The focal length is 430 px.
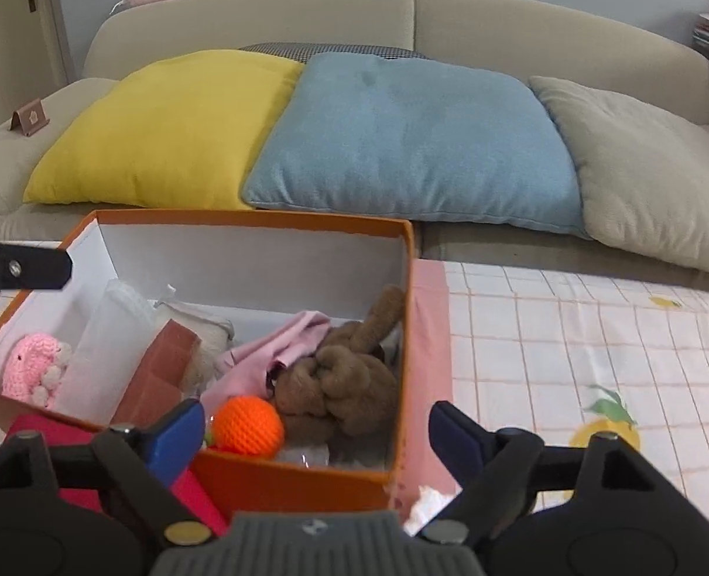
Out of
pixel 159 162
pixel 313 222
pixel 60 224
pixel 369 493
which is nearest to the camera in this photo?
pixel 369 493

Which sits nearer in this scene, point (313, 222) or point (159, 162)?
point (313, 222)

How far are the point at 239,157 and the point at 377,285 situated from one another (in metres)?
0.266

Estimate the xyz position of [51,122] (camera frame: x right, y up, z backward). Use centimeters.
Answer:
(-67.5, 38.6, -77.0)

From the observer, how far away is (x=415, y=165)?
18.60 inches

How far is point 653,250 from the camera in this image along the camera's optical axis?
443 mm

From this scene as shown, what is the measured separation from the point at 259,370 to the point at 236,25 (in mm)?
1065

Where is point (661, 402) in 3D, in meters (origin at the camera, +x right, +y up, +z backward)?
(0.292, -0.103, -0.329)

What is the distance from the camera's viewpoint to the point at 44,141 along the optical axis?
0.724 meters

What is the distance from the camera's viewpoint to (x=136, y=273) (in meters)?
0.393

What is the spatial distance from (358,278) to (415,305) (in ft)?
0.267

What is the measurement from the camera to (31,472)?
0.061 meters

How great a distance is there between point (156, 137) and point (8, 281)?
471mm

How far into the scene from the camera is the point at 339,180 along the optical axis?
480 mm

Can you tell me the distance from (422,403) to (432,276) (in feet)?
0.498

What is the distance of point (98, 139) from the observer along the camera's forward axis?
20.85 inches

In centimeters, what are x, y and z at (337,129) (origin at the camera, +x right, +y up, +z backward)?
(-1.8, 19.1, -50.5)

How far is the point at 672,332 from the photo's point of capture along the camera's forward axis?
388mm

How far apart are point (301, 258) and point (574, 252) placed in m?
0.349

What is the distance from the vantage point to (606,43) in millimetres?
875

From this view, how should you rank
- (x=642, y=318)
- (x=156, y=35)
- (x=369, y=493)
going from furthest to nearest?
(x=156, y=35) → (x=642, y=318) → (x=369, y=493)

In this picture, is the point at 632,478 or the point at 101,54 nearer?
the point at 632,478

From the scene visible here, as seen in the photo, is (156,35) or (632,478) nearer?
(632,478)
